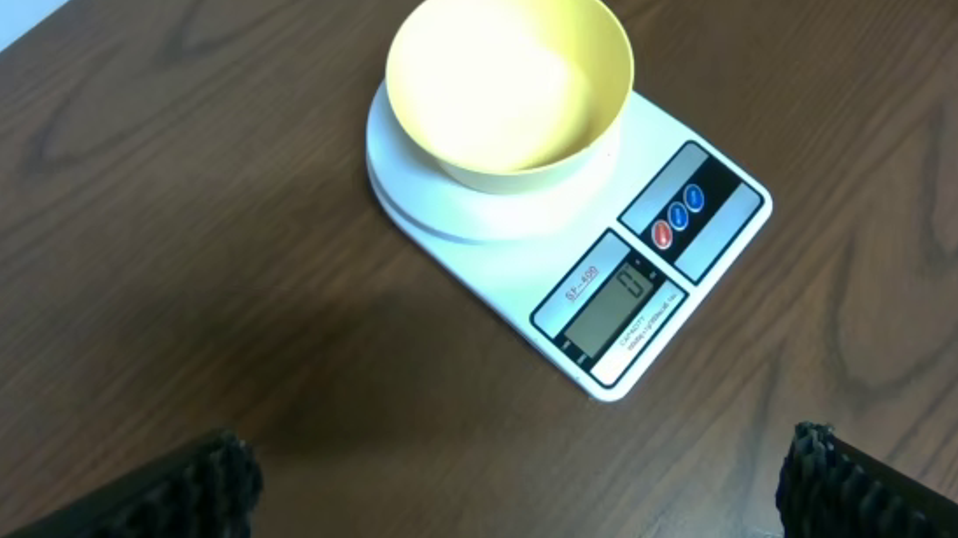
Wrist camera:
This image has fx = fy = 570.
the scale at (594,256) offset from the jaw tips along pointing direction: 20.2 centimeters
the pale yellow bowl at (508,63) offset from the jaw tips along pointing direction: 26.0 centimeters
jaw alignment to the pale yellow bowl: left 0.8 centimeters / up 3.3 centimeters
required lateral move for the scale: right
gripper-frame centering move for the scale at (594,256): right 3.8 centimeters / down 5.7 centimeters
